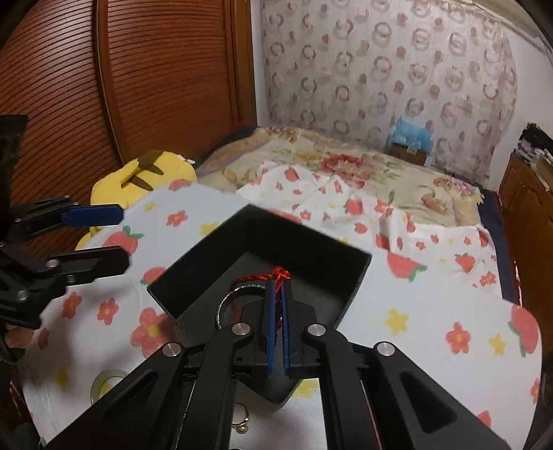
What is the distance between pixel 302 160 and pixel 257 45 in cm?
155.5

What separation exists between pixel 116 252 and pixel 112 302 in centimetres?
15.6

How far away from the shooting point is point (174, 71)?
71.6 centimetres

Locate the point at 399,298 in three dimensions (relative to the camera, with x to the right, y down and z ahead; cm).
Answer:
(12.2, 7.2, 18.7)

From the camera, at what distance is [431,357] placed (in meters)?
0.134

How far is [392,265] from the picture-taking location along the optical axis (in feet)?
0.718

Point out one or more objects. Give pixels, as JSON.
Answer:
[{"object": "red cord", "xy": [275, 276]}]

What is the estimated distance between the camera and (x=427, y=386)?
42 millimetres

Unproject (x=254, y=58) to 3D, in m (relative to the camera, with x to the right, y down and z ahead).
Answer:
(-0.212, -1.625, 1.707)

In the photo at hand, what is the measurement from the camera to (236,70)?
1008 mm

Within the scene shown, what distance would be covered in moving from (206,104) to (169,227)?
0.933 meters

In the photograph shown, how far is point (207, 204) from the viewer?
12.72 inches

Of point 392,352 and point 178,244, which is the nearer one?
point 392,352

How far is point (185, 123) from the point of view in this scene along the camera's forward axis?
2.951 feet

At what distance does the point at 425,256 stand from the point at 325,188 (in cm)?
40.9

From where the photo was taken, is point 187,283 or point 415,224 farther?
point 415,224

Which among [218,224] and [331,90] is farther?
[331,90]

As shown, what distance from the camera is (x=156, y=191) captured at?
0.371m
